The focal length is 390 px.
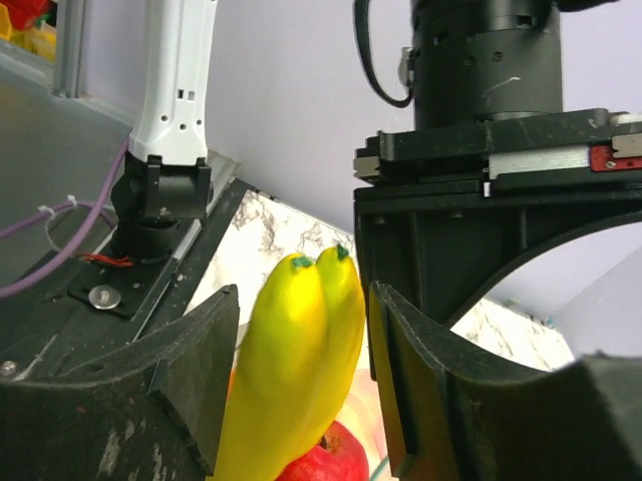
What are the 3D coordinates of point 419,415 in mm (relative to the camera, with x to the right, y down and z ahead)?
(19, 34, 77)

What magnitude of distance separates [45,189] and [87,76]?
0.269 m

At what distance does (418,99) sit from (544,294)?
2.709 ft

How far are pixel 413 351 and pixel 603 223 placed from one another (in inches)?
3.53

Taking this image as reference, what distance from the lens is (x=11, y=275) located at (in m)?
0.385

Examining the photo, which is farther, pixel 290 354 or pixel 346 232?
pixel 346 232

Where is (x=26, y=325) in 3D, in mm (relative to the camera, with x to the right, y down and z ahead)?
(-275, 76, 358)

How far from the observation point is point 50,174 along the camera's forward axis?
19.69 inches

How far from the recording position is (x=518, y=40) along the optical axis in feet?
0.441

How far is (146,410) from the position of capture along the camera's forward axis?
6.8 centimetres

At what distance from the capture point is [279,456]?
14.8 centimetres

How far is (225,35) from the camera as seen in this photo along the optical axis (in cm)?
59.0

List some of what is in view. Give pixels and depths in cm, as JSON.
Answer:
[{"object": "yellow banana", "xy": [302, 351], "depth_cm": 13.0}, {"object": "apple", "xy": [326, 456], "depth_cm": 23.8}]

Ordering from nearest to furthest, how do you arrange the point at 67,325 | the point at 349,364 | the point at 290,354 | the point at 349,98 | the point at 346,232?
1. the point at 290,354
2. the point at 349,364
3. the point at 67,325
4. the point at 349,98
5. the point at 346,232

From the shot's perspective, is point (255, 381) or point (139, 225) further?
point (139, 225)

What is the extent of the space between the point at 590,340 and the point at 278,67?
77.2 cm

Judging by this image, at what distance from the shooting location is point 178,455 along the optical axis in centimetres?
8.2

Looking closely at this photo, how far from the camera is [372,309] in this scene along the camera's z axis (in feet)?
0.474
